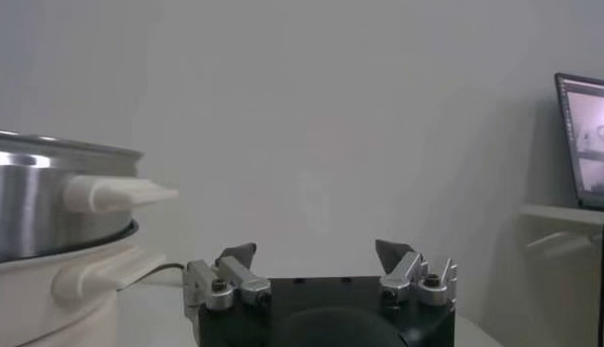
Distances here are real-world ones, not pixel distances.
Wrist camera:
| the spot at x=595, y=341 / the spot at x=565, y=98 distance | 42.1 cm |
| the spot at x=182, y=192 depth from viewpoint | 57.5 cm |
| farther from viewpoint the spot at x=595, y=341 vs the spot at x=163, y=324 | the spot at x=595, y=341 |
| the spot at x=467, y=9 distance to camera | 60.8 cm |
| the spot at x=565, y=98 distance from viewpoint | 55.6 cm |
| the spot at x=72, y=71 z distance from camera | 57.2 cm |
